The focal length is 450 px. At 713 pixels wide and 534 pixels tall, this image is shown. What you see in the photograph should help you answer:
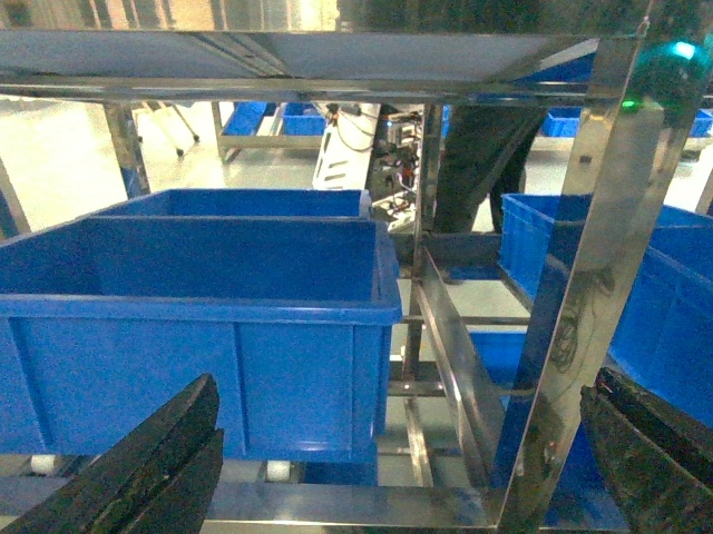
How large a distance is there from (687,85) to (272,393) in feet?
1.187

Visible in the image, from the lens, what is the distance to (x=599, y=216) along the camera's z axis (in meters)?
0.238

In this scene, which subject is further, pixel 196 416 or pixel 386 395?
pixel 386 395

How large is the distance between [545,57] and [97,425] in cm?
48.7

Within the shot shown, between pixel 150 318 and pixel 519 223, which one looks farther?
pixel 519 223

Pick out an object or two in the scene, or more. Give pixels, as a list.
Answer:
- shelf rail [357, 506]

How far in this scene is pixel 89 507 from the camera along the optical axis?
0.208 ft

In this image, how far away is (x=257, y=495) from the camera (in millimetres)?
411

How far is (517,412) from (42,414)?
0.425 metres

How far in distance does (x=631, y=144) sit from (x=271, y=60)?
0.873ft

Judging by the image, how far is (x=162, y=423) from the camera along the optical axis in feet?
0.266

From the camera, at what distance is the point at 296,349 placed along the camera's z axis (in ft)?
1.267

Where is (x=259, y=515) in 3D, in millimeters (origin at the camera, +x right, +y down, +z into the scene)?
(-96, 209, 395)

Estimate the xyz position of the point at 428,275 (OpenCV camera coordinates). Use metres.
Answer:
(0.127, -0.007, 0.954)

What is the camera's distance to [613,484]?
0.308ft

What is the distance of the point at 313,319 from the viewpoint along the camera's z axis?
364 millimetres

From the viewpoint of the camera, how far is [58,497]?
66 millimetres

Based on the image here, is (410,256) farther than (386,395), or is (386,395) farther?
(410,256)
